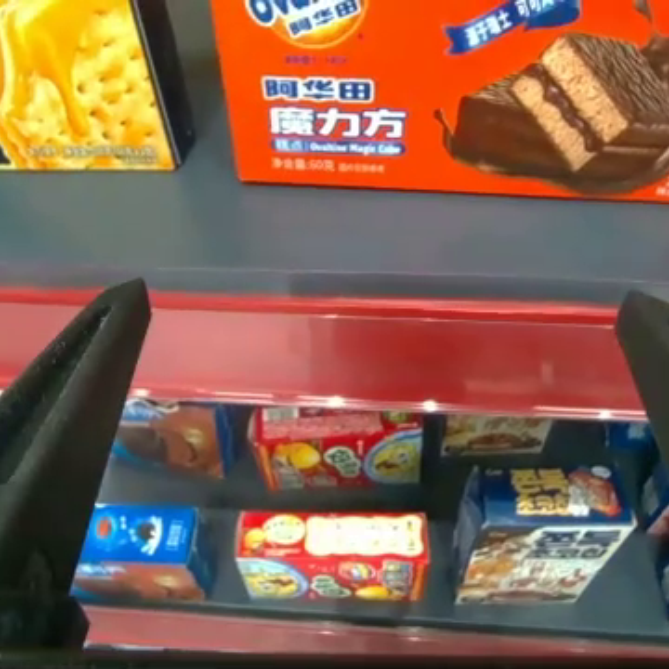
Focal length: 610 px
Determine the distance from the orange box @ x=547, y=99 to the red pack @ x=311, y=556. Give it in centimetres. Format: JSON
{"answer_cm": 36.8}
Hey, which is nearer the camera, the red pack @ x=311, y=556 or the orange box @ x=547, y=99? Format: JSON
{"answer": "orange box"}
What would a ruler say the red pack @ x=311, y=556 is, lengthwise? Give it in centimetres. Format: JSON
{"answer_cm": 14.7}
